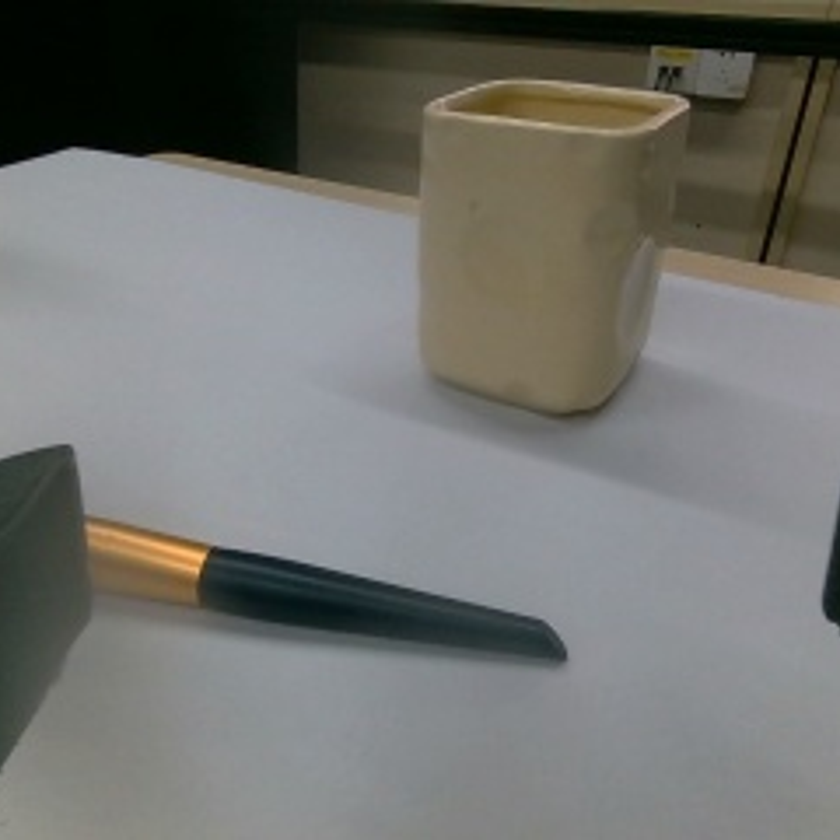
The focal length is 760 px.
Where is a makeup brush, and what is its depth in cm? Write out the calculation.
Pixel: (148, 565)
Edge pixels: (318, 629), (331, 571)
Span in pixels = √((331 - 318)² + (629 - 571)²) = 59 px
Physical span ≈ 1.6 cm
Distance = focal length · physical span / span in pixels = 760 · 1.6 / 59 = 20.6 cm
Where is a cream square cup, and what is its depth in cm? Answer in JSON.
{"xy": [551, 159], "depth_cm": 24.1}
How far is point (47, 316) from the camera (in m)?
0.375
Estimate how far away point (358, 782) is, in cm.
16.9
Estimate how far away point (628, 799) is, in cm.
16.4
